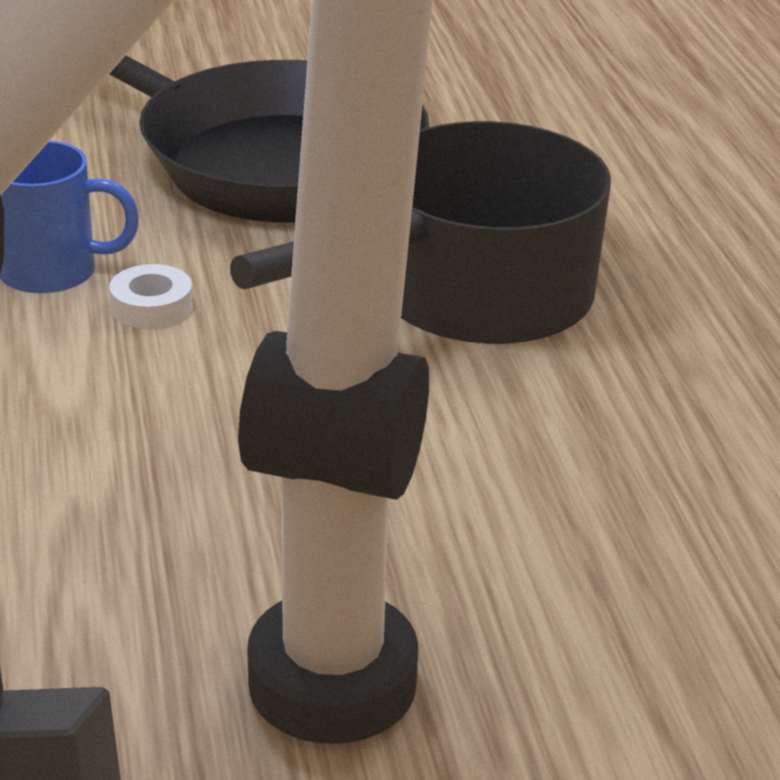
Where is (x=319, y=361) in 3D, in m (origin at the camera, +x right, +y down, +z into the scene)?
(-0.033, -0.013, 0.798)

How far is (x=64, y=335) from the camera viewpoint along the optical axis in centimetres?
122.1

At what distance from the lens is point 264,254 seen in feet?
3.546

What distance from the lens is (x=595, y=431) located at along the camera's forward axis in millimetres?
1143

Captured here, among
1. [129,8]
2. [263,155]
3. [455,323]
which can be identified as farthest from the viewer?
[263,155]

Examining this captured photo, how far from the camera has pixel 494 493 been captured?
108.5 cm

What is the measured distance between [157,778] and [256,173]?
664 millimetres

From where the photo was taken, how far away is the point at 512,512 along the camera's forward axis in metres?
1.069

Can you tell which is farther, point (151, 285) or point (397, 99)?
point (151, 285)

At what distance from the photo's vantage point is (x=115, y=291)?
4.058 feet

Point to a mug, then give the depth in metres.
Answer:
(57, 222), 1.239 metres

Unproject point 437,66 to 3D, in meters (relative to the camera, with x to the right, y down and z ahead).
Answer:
(0.045, -0.307, 1.624)

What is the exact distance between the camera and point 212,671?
0.947 m

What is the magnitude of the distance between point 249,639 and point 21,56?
45.9cm

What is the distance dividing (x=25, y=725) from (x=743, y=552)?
0.620m

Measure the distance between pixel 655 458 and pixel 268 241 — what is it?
0.383 metres

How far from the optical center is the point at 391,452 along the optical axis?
79.6 cm

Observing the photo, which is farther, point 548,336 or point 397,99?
point 548,336
